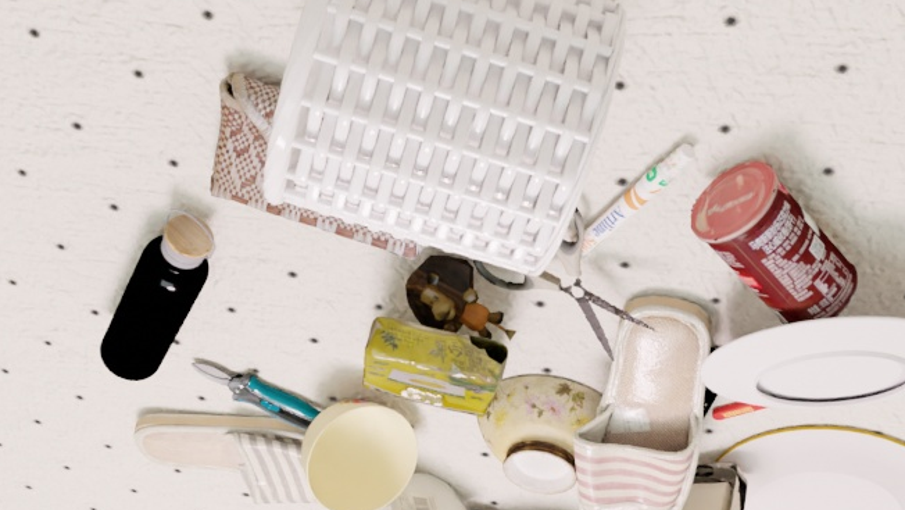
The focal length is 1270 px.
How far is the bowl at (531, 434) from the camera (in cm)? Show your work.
Edges: (556, 375), (519, 487)
Real size parallel to the image plane ≈ 11.3 cm
Apparent size = √((556 - 519)² + (487 - 375)²) = 118 px
Distance from the camera = focal length × real size / apparent size = 1270 × 11.3 / 118 = 121.6 cm
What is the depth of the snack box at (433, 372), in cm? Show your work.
Edges: (364, 350), (500, 382)
Real size parallel to the image plane ≈ 12.3 cm
Apparent size = √((500 - 364)² + (382 - 350)²) = 140 px
Distance from the camera = focal length × real size / apparent size = 1270 × 12.3 / 140 = 111.6 cm
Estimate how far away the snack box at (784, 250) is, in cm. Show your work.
Edges: (712, 180), (842, 310)
Real size parallel to the image plane ≈ 13.7 cm
Apparent size = √((842 - 712)² + (310 - 180)²) = 184 px
Distance from the camera = focal length × real size / apparent size = 1270 × 13.7 / 184 = 94.6 cm
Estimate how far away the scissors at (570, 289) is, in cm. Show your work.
Edges: (573, 213), (648, 330)
Real size parallel to the image plane ≈ 11.3 cm
Apparent size = √((648 - 573)² + (330 - 213)²) = 139 px
Distance from the camera = focal length × real size / apparent size = 1270 × 11.3 / 139 = 103.2 cm
